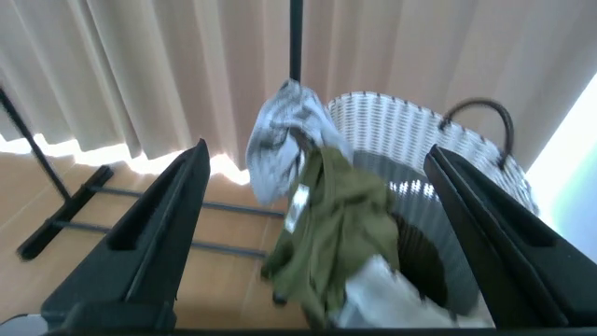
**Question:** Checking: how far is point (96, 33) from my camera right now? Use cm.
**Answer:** Close to 76.5 centimeters.

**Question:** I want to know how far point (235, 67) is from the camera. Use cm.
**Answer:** Around 81.9 centimeters.

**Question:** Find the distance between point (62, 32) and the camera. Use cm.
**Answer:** Close to 75.5 centimeters.

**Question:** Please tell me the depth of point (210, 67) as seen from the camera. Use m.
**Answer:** Around 0.814 meters.

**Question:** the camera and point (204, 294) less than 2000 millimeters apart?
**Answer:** yes

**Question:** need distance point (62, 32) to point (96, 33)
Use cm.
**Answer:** Around 7.9 centimeters.

